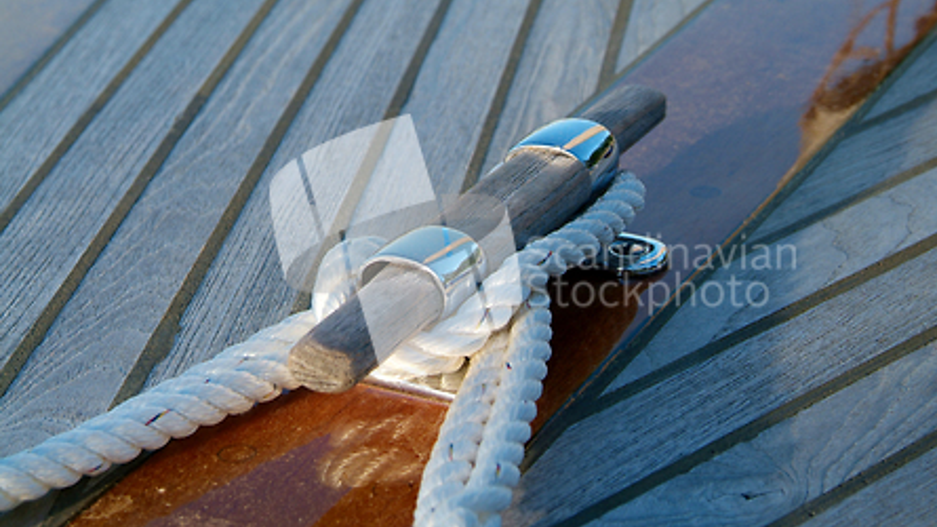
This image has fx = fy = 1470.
The chrome fitting at (434, 262) — how wide is it in reality? [centimetres] Round it.
Answer:
4
Tell me how far into the scene the chrome fitting at (434, 262) sits, measured from the camera. [centimetres] Round it.
Answer:
58
